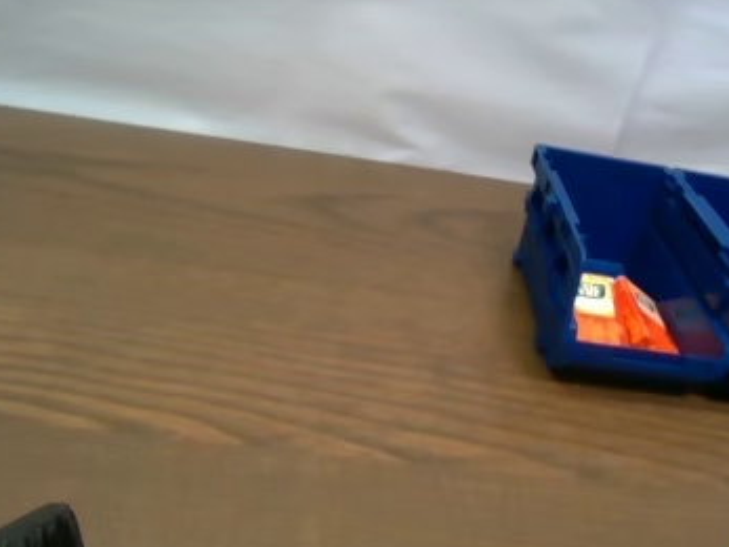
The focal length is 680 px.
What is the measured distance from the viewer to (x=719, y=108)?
56.7cm

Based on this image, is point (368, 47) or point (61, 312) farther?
point (368, 47)

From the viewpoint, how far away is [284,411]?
13.25 inches

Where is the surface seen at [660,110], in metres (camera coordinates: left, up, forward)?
(-0.251, 0.138, 0.570)

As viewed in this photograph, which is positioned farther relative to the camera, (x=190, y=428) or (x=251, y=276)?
(x=251, y=276)

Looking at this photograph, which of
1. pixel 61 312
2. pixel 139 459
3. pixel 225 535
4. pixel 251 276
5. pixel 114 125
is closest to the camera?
pixel 225 535

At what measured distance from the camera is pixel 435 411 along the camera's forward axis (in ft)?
1.148

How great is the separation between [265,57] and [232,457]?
0.367m

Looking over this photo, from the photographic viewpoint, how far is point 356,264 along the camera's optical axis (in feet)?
1.511

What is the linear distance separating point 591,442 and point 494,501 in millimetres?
73

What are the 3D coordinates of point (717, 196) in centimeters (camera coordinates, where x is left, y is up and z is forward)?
(-25.3, 5.5, 47.7)

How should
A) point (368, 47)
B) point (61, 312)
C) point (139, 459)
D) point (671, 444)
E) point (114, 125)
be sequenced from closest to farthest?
1. point (139, 459)
2. point (671, 444)
3. point (61, 312)
4. point (368, 47)
5. point (114, 125)

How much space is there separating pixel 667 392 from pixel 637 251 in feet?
0.431

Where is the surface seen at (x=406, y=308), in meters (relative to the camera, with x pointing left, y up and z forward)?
(-0.027, -0.022, 0.424)

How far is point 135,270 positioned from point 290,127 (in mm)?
229

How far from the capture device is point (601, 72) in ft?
1.824

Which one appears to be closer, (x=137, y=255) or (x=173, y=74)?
(x=137, y=255)

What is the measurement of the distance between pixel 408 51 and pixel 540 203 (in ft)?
0.651

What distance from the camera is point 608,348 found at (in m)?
0.360

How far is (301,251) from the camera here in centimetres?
46.4

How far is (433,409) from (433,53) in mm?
324

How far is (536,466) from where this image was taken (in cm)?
32.5

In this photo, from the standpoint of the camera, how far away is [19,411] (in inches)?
12.37
